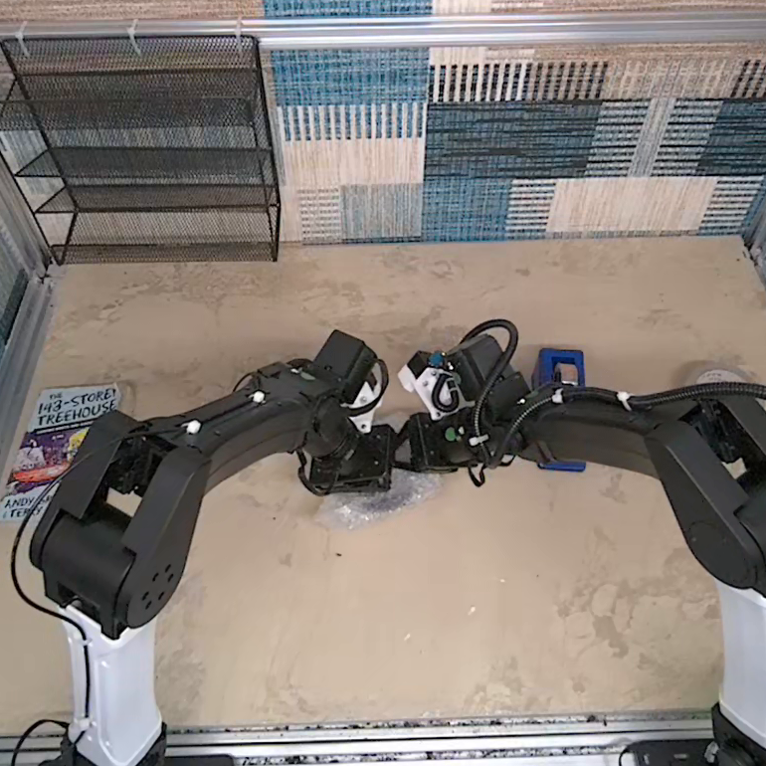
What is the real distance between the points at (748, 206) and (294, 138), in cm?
74.0
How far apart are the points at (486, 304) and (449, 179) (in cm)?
20.6
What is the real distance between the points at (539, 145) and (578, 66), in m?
0.139
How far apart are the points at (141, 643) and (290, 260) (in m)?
0.738
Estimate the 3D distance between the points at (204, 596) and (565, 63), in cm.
82.8
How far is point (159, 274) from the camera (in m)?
1.207
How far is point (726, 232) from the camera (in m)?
1.267
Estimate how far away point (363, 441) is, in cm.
84.9
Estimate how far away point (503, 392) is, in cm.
81.0
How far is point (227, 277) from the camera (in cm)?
120.0
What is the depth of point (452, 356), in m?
0.834
